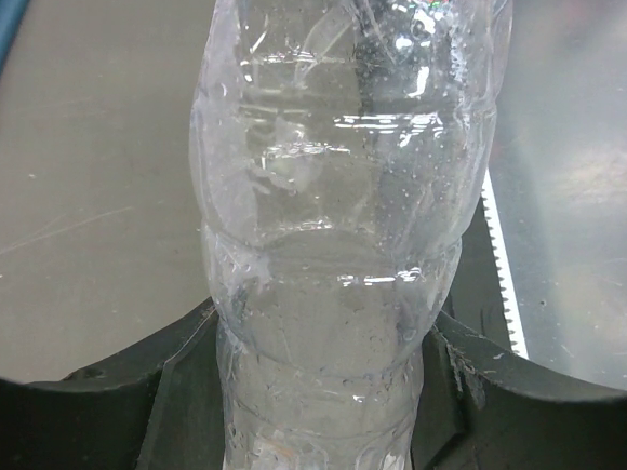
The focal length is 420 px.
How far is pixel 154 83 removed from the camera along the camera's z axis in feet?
1.634

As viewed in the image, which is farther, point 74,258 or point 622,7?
point 622,7

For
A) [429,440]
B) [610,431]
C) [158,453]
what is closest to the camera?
[610,431]

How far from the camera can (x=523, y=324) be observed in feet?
1.393

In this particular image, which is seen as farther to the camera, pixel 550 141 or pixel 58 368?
pixel 550 141

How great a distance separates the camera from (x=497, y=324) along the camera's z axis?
0.423 m

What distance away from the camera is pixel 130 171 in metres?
0.468

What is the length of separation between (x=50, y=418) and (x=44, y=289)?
18.06 inches

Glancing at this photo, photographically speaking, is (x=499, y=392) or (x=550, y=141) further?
(x=550, y=141)

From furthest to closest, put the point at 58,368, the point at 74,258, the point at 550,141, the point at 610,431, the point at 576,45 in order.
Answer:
the point at 576,45 > the point at 550,141 > the point at 74,258 > the point at 58,368 > the point at 610,431

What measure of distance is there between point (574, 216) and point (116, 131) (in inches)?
20.44

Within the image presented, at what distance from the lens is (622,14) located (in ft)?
1.728

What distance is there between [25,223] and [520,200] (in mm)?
537

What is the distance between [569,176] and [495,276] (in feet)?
0.489

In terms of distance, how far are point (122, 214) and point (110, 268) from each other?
0.059m

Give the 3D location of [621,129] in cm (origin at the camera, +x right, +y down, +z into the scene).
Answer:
(35.7, -12.3, 48.4)

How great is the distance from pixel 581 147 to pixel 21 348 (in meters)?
0.637

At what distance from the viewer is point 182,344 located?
9.3 centimetres

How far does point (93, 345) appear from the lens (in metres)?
0.417

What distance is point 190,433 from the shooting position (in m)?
0.090

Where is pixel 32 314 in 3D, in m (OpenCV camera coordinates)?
(-0.285, 0.081, 0.425)

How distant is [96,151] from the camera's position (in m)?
0.474

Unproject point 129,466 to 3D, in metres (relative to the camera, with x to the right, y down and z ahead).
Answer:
(-0.028, 0.035, 0.064)
